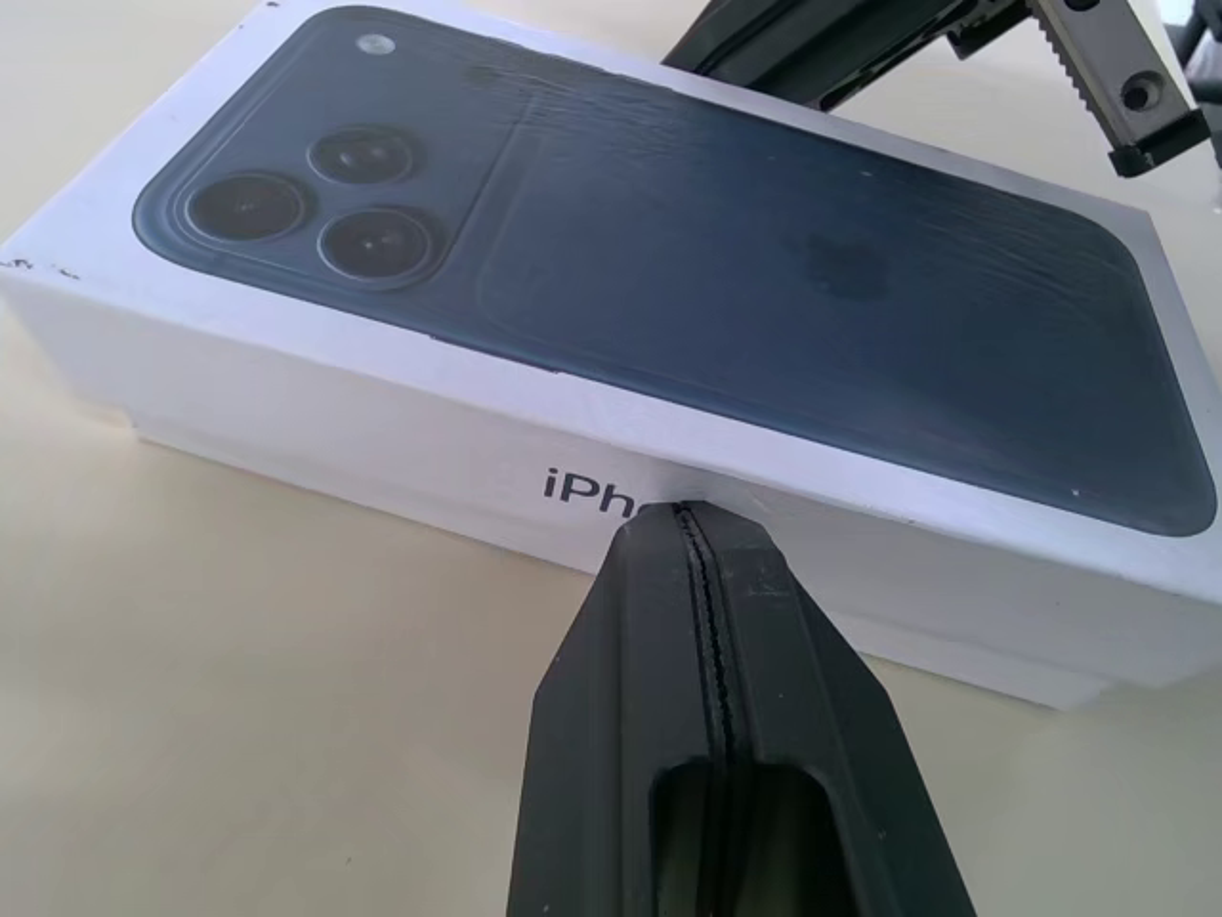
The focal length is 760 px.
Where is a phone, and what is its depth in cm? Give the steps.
Position in the image: (489, 195)
Opposite edges: (212, 118), (1179, 389)
Size in pixels = sqrt((1179 - 212)**2 + (389 - 118)**2) = 1004 px
Real size ~ 15.8 cm
Depth = focal length * real size / size in pixels = 760 * 15.8 / 1004 = 12.0 cm
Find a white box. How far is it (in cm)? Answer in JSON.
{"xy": [999, 591], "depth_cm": 10.3}
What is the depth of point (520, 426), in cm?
9.5
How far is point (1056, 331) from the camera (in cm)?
12.2
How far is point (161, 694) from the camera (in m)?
0.110
